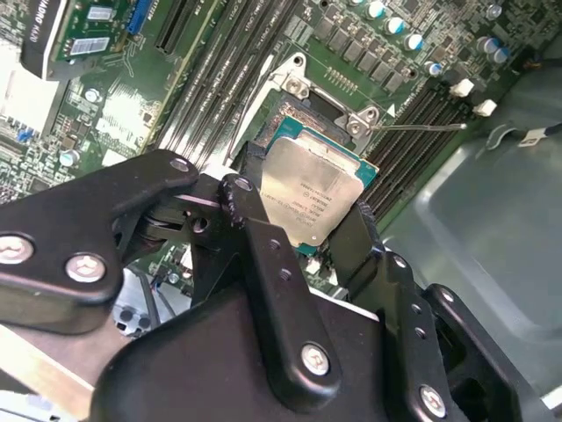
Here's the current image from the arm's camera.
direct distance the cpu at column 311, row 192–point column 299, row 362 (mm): 92
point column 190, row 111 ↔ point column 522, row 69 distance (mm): 204
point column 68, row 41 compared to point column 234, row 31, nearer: point column 68, row 41
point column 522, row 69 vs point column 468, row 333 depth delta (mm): 108
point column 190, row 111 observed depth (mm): 212
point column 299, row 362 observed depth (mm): 61
